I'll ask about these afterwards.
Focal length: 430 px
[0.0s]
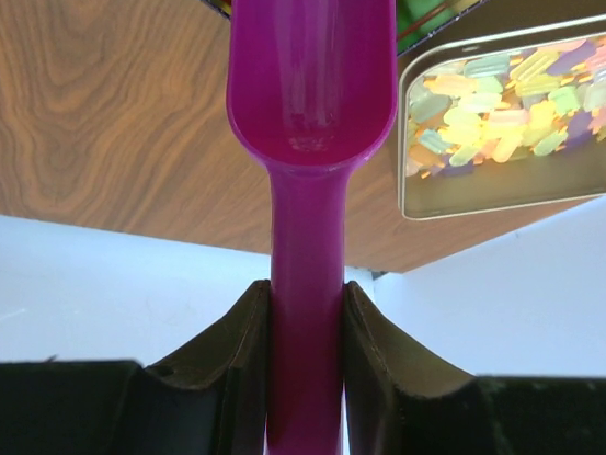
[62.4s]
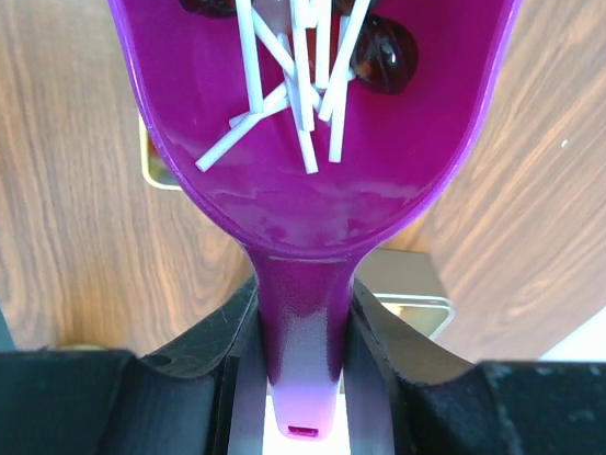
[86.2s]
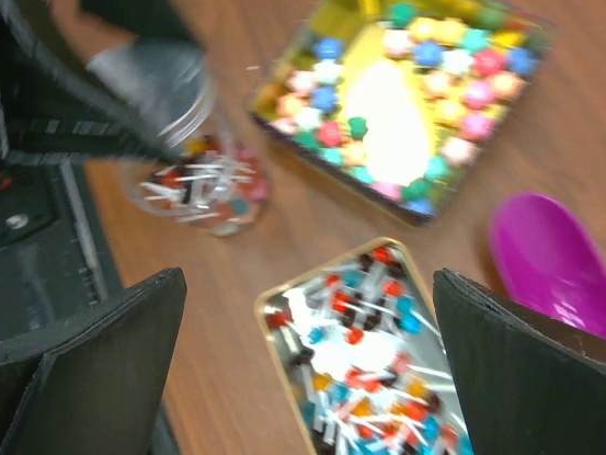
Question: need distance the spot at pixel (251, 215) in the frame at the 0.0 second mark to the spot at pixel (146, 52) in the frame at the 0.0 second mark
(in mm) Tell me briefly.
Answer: Close to 239 mm.

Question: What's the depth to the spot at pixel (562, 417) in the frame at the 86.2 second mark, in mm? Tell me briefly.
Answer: About 72 mm.

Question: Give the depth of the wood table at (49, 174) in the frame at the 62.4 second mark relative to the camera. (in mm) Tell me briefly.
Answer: Approximately 289 mm.

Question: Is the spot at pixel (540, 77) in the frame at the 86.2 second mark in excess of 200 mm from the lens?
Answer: Yes

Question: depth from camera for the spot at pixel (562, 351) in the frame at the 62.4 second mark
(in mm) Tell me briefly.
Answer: About 632 mm from the camera.

